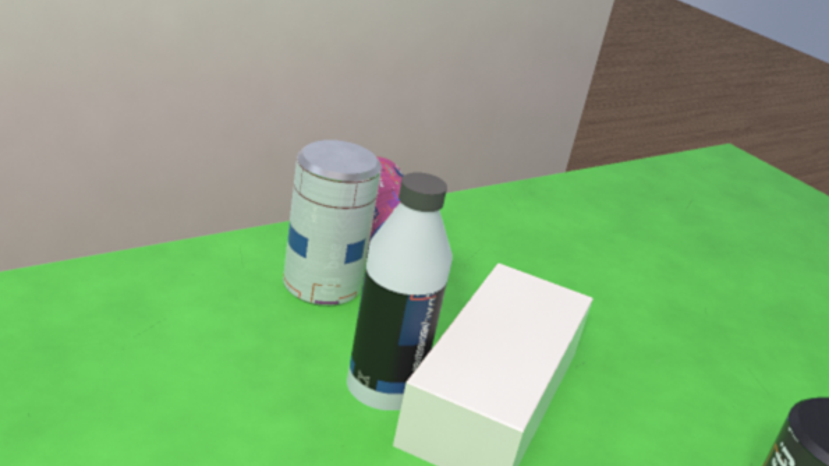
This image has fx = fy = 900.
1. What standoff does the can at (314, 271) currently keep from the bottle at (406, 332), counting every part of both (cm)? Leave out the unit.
7.0
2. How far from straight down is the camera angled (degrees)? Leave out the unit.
61
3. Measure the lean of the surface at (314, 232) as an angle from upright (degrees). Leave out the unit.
0
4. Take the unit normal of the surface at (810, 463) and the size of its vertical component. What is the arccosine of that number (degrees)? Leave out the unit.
89
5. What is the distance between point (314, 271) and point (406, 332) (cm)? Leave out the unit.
13.7
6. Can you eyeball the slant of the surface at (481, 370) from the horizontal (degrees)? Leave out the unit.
0
